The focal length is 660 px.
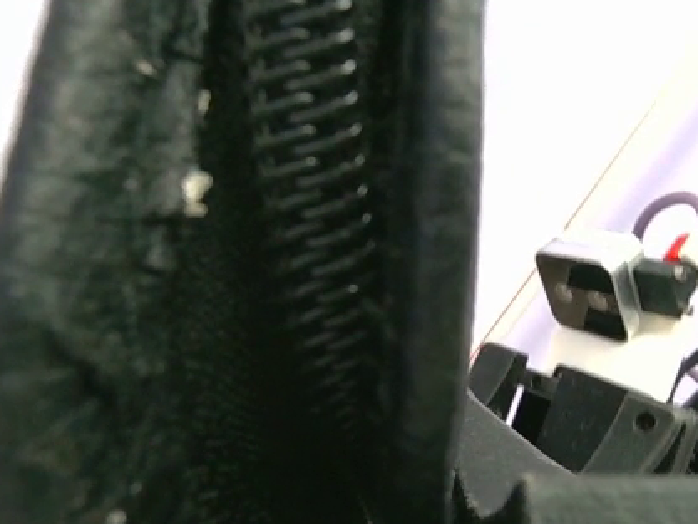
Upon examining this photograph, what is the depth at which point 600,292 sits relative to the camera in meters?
0.26

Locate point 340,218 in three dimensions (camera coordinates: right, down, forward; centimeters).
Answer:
(-0.1, -0.4, 6.3)

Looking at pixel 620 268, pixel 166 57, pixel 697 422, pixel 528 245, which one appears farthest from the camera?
pixel 528 245

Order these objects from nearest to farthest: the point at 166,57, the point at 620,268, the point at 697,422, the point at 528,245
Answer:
the point at 166,57
the point at 697,422
the point at 620,268
the point at 528,245

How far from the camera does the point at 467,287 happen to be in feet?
0.20

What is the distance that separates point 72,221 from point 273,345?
2.3 cm

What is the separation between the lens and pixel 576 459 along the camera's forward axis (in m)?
0.24

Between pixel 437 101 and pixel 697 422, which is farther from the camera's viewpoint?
pixel 697 422

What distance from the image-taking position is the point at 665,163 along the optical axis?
0.69m

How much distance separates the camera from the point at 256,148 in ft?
0.20

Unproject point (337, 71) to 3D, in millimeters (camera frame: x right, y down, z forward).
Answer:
(-1, -18, 61)

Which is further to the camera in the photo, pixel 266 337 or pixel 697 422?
pixel 697 422

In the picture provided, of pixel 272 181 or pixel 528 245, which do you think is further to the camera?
pixel 528 245

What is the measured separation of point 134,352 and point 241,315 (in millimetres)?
12

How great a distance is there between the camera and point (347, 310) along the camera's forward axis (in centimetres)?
6.5

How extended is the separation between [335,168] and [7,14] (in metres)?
0.69

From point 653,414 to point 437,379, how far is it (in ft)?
0.61

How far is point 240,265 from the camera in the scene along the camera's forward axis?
0.06 meters

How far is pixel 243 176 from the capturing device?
0.203 ft

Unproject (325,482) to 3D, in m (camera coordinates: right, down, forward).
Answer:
(-0.003, 0.025, 0.073)

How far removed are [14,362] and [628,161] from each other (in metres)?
0.61

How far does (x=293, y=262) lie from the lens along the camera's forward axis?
0.209 feet

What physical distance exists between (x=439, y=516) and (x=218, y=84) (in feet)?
0.16
